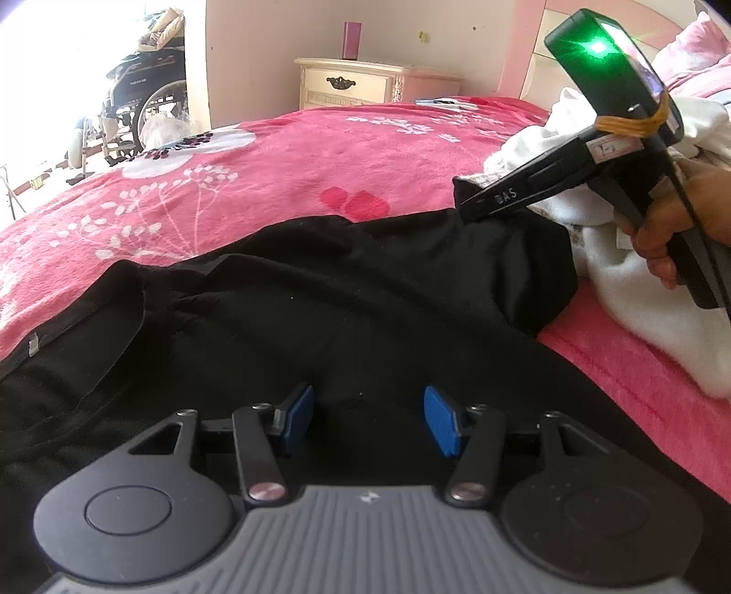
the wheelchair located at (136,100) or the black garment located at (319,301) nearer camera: The black garment.
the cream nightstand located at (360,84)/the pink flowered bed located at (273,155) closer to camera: The pink flowered bed.
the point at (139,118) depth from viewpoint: 122.4 cm.
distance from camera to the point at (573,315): 21.4 cm.
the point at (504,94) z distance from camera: 94.0 cm.
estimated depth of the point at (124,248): 22.5 cm.
